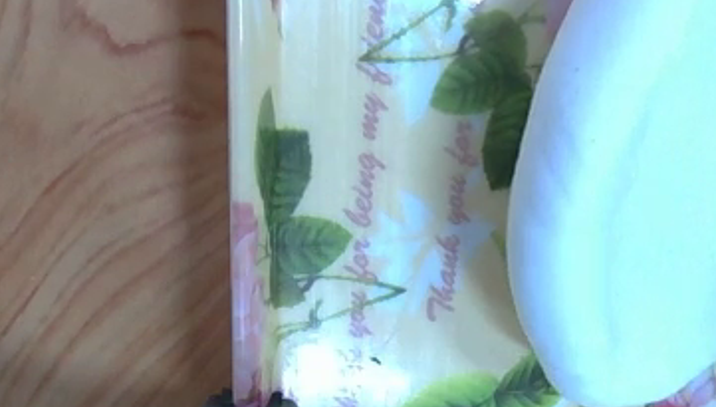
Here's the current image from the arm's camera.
From the lens, the spot at (24, 195) is about 129 mm away.
The camera sees the dough at pixel (675, 147) at a depth of 149 mm.
Checking the spot at (20, 149) against the spot at (431, 282), the farther from the camera turns out to be the spot at (431, 282).
